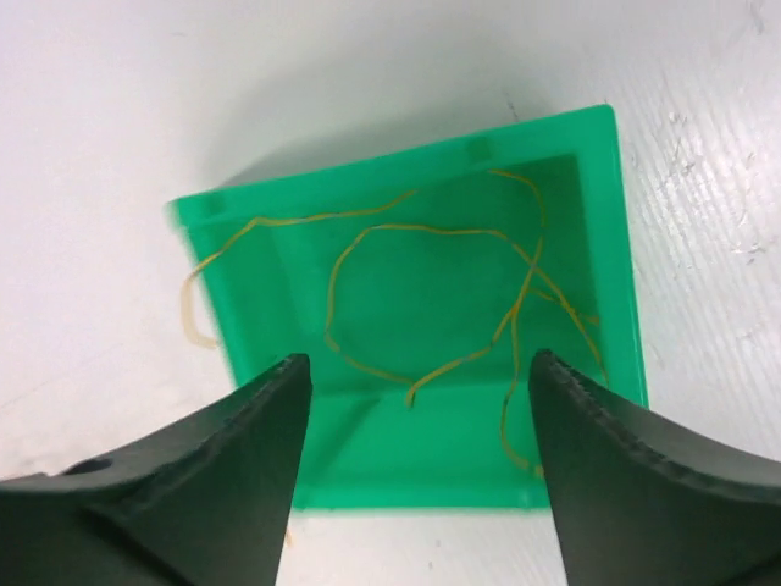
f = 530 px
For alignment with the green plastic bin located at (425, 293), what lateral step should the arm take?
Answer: right 0.2 centimeters
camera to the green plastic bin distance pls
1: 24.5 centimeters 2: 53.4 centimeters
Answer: 1
